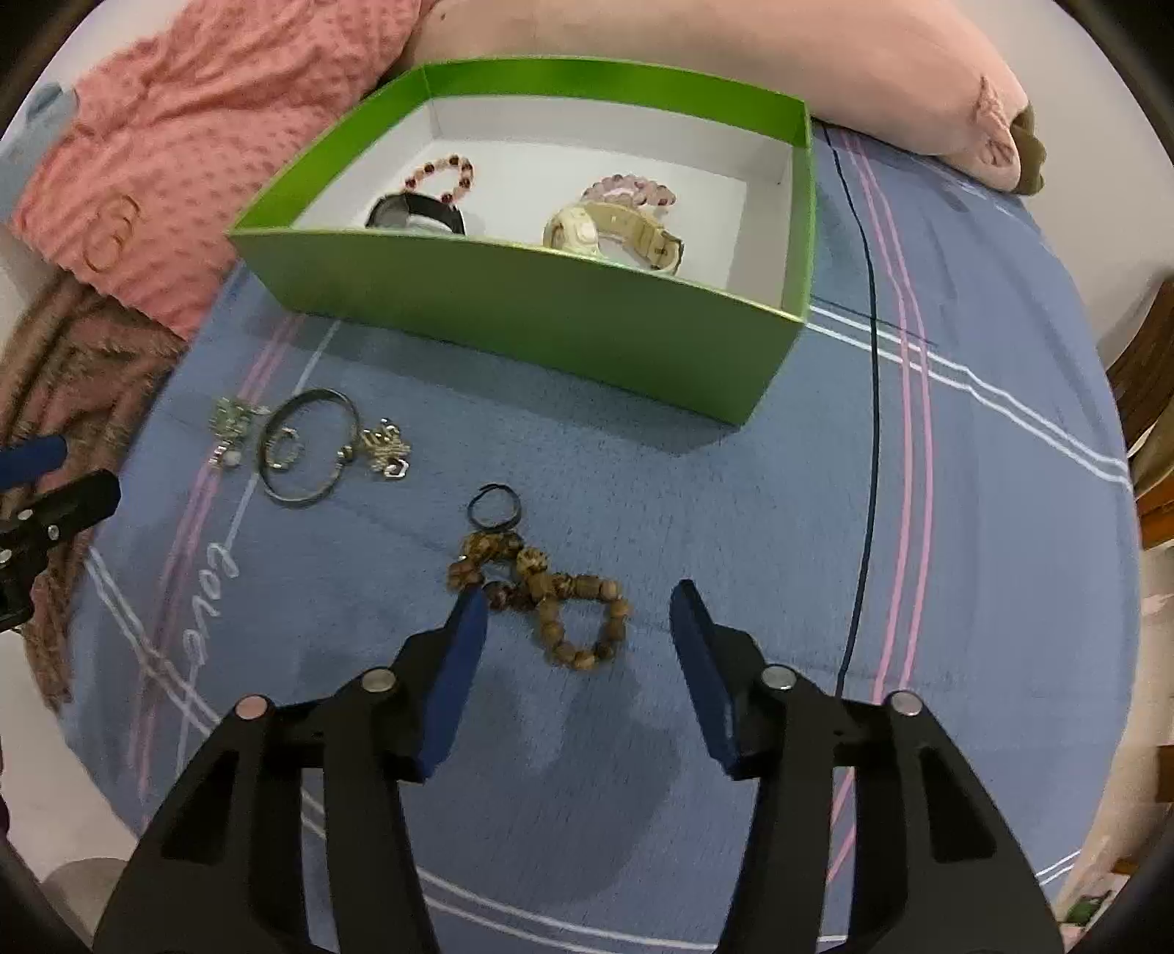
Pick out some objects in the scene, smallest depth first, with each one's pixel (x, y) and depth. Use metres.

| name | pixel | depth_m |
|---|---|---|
| green box | [709, 339] | 0.139 |
| brown wooden bead bracelet | [536, 587] | 0.153 |
| beige wristwatch | [577, 228] | 0.171 |
| black ring | [274, 423] | 0.196 |
| black wristband | [394, 210] | 0.215 |
| pink bead bracelet | [631, 191] | 0.237 |
| red bead bracelet | [464, 167] | 0.250 |

